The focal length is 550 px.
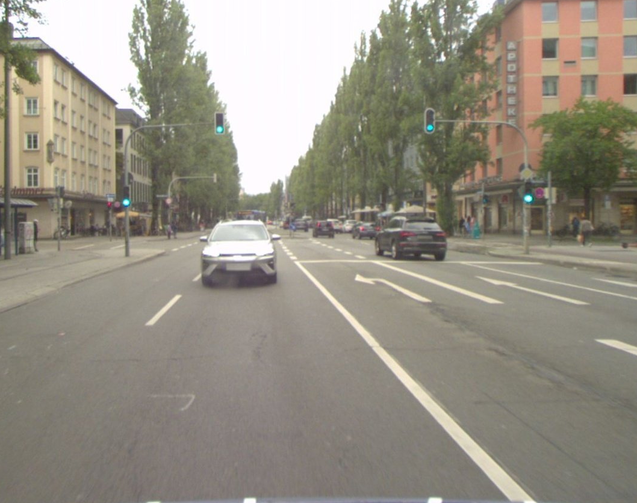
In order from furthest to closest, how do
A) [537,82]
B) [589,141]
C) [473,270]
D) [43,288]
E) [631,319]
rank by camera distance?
[537,82] → [589,141] → [473,270] → [43,288] → [631,319]

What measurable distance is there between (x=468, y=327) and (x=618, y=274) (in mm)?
10744

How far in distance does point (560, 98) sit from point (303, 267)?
1354 inches

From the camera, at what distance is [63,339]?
7.61 meters

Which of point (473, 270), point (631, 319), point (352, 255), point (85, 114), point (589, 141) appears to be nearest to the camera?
point (631, 319)

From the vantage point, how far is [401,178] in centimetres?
6168

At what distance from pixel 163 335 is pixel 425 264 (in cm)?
1294

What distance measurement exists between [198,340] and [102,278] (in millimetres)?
9664

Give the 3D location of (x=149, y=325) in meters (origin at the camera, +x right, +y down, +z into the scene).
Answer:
(-2.74, 1.18, 8.49)

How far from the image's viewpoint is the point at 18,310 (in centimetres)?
1012

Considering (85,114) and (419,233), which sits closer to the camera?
(419,233)

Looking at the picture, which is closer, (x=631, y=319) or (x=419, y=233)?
(x=631, y=319)

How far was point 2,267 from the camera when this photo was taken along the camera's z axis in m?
18.2

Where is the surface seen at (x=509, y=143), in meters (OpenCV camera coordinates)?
(15.33, -8.99, 47.28)

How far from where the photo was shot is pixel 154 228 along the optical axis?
179 ft

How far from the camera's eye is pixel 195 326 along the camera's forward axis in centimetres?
851

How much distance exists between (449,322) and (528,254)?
54.8 ft

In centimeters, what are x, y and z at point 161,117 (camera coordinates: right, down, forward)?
(-1529, -1284, 5017)

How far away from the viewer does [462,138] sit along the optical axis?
142ft

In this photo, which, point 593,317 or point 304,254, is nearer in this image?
point 593,317

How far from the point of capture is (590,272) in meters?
17.9

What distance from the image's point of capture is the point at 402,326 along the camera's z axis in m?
8.29

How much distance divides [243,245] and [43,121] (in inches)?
1493
